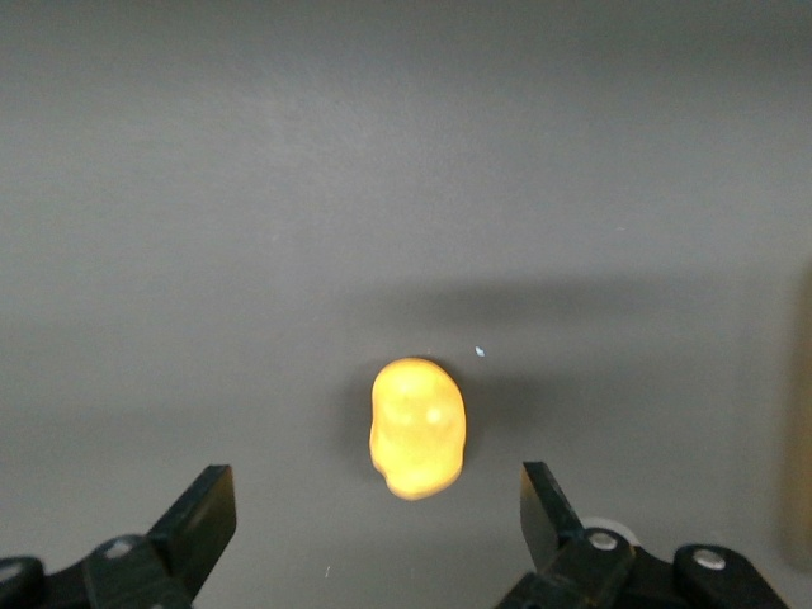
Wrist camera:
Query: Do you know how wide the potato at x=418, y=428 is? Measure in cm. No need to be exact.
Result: Looks like 6 centimeters.
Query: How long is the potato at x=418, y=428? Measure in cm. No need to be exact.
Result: My estimate is 9 centimeters.
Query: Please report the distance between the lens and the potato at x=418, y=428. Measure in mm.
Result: The potato at x=418, y=428 sits about 304 millimeters away.
